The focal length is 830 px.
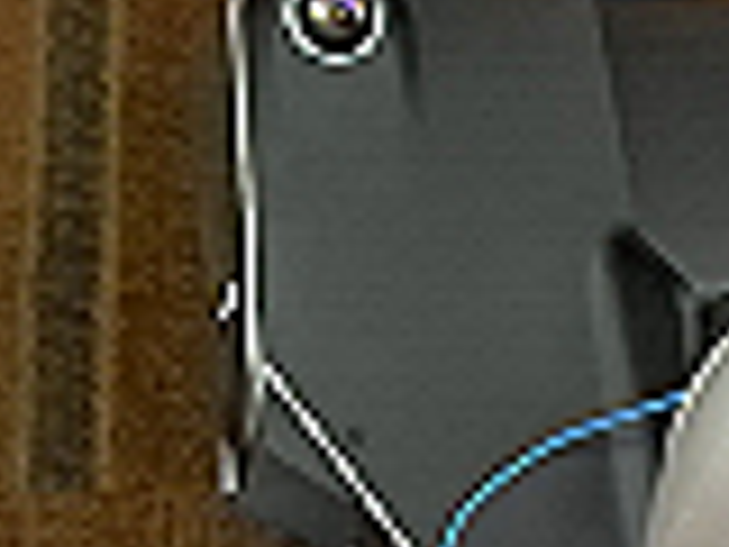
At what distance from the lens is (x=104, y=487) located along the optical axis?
2.297ft

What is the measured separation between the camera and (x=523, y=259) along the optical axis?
0.457 m

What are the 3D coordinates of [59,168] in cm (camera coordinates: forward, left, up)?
(72.3, 24.0, 8.5)

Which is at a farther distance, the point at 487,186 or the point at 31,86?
the point at 31,86

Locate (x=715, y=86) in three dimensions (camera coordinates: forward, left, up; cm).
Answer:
(55.3, -24.7, 13.4)

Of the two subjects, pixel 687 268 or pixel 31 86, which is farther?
pixel 31 86

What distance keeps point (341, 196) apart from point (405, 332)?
82mm

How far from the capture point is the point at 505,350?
44.1 centimetres

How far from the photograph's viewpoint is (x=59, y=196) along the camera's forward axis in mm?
720

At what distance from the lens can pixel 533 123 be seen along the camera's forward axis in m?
0.479

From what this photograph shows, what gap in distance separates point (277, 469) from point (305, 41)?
23.0 cm

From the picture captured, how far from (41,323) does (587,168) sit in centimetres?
45.7

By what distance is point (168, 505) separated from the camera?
705 millimetres

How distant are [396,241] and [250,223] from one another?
0.077 metres

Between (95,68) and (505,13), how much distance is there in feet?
1.268

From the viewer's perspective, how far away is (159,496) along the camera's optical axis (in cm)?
70.4

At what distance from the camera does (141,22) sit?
0.745 meters

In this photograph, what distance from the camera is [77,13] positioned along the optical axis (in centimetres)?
73.9

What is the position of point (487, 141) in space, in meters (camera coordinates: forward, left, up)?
(0.473, -0.071, 0.077)

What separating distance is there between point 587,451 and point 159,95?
1.606ft

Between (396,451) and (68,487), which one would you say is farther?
(68,487)
